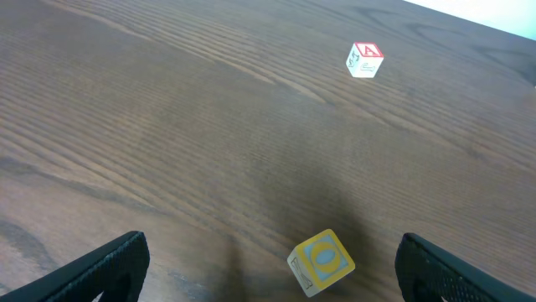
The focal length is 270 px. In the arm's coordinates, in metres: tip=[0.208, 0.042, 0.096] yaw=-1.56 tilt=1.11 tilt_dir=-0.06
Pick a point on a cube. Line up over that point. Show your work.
Cube: pixel (321, 262)
Where the gripper would land: (244, 299)
Offset right in the picture ≈ 0.044 m
Offset up in the picture ≈ 0.018 m
Picture right, in the arm's axes = (cos(yaw), sin(yaw)) = (cos(-1.56), sin(-1.56)) = (0.011, -1.000)
Picture up, in the arm's axes = (-sin(yaw), cos(yaw)) = (1.000, 0.011)
Move = offset right · picture right + offset up · picture up = 0.044 · (0.011, -1.000) + 0.018 · (1.000, 0.011) = (0.018, -0.044) m
New position = tip + move = (0.208, 0.042) + (0.018, -0.044) = (0.226, -0.002) m
Distance to move = √(0.018² + (-0.044)²) = 0.048 m
Lined up before moving (within 0.02 m)? 0.048 ≥ 0.02, so no
